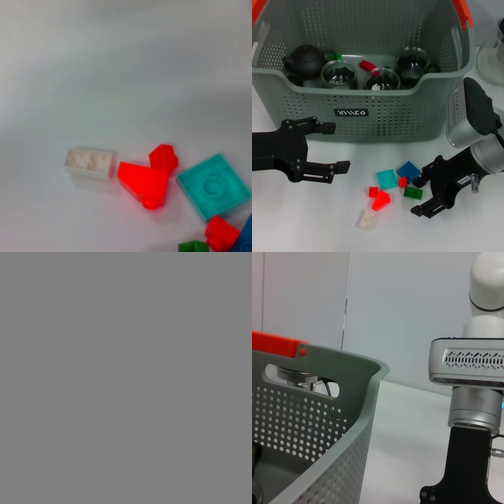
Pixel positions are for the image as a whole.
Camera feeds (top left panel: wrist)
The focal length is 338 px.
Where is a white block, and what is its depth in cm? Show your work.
Location: (90, 163)
Endpoints: (65, 159), (114, 166)
Apparent span = sqrt((114 - 65)^2 + (166 - 159)^2) = 49 px
Actual span: about 3.3 cm
Depth = focal length * actual span / apparent span = 338 * 3.3 / 49 = 22.8 cm
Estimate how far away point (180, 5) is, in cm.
30.1
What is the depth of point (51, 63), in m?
0.295
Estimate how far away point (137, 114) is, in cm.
24.8
